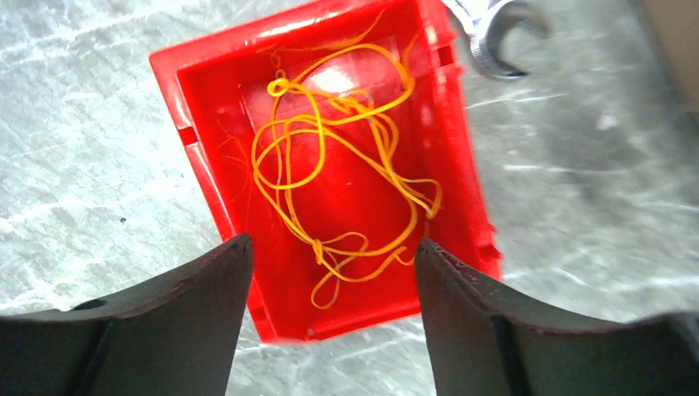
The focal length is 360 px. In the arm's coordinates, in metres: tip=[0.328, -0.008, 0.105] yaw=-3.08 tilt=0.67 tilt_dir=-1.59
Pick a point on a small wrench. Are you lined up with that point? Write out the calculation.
Small wrench: pixel (489, 16)
Spot straight below the gripper: (332, 197)
Gap right in the picture ≈ 0.091 m
Gap up in the picture ≈ 0.110 m
Picture right, in the arm's axes = (cos(yaw), sin(yaw)) = (cos(-3.08), sin(-3.08)) = (-0.998, -0.062)
Picture up, in the arm's axes = (-sin(yaw), cos(yaw)) = (0.062, -0.998)
Move = gap right × picture right + gap up × picture up = 0.091 × (-0.998, -0.062) + 0.110 × (0.062, -0.998) = (-0.084, -0.115) m
New position = tip + move = (0.328, -0.008) + (-0.084, -0.115) = (0.244, -0.123) m
Length of the move = √((-0.084)² + (-0.115)²) = 0.142 m
Lined up (within 0.02 m)? 0.142 ≥ 0.02, so no
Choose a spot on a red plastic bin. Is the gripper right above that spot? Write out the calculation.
Red plastic bin: pixel (214, 70)
Spot straight below the gripper: (332, 197)
Gap right in the picture ≈ -0.051 m
Gap up in the picture ≈ 0.070 m
Picture right, in the arm's axes = (cos(yaw), sin(yaw)) = (cos(-3.08), sin(-3.08)) = (-0.998, -0.062)
Picture up, in the arm's axes = (-sin(yaw), cos(yaw)) = (0.062, -0.998)
Move = gap right × picture right + gap up × picture up = -0.051 × (-0.998, -0.062) + 0.070 × (0.062, -0.998) = (0.055, -0.067) m
New position = tip + move = (0.328, -0.008) + (0.055, -0.067) = (0.383, -0.075) m
Length of the move = √(0.055² + (-0.067)²) = 0.087 m
Lined up (within 0.02 m)? 0.087 ≥ 0.02, so no
